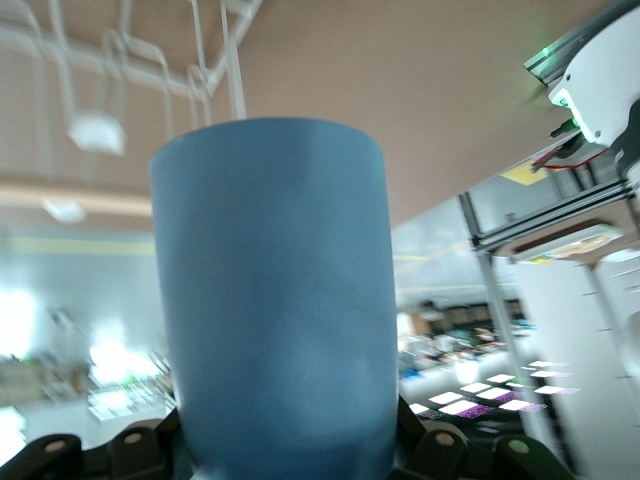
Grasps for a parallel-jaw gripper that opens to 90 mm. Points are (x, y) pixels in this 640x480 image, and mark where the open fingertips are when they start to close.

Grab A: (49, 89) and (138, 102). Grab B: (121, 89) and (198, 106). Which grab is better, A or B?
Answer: A

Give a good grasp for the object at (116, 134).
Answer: [[45, 80], [140, 97]]

